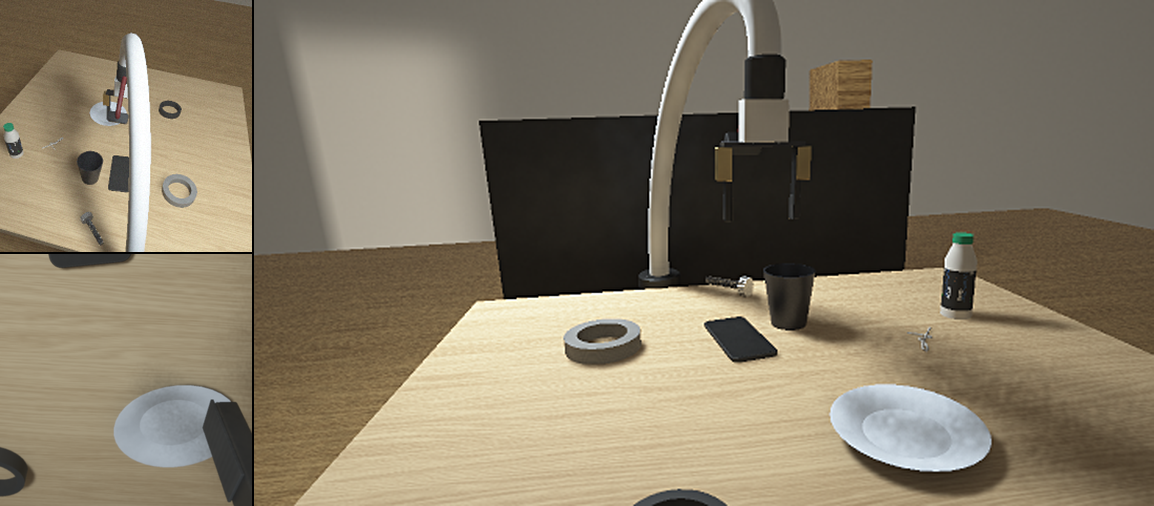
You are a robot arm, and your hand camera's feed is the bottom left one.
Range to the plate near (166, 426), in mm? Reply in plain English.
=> The plate near (166, 426) appears at a camera distance of 421 millimetres.
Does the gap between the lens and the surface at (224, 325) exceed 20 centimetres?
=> yes
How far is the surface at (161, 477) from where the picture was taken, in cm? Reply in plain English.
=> The surface at (161, 477) is at a depth of 50.5 centimetres.
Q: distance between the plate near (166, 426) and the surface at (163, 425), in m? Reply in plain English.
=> From the plate near (166, 426) to the surface at (163, 425) it is 0.004 metres.
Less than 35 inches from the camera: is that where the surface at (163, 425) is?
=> yes
